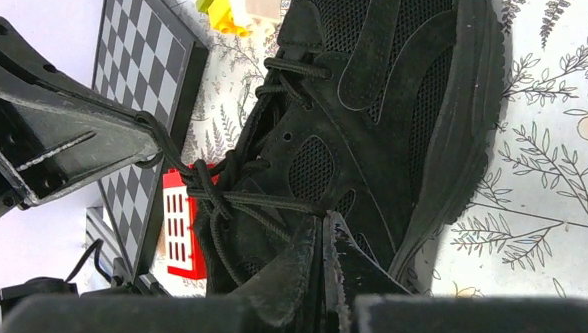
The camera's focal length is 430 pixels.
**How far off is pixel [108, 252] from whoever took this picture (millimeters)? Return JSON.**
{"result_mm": 671}

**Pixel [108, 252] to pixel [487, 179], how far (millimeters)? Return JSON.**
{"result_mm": 614}

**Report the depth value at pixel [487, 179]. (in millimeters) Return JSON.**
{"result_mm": 196}

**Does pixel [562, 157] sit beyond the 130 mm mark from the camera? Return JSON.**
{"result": true}

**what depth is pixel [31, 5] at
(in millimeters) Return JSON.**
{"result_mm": 692}

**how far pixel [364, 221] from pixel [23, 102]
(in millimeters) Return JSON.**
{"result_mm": 187}

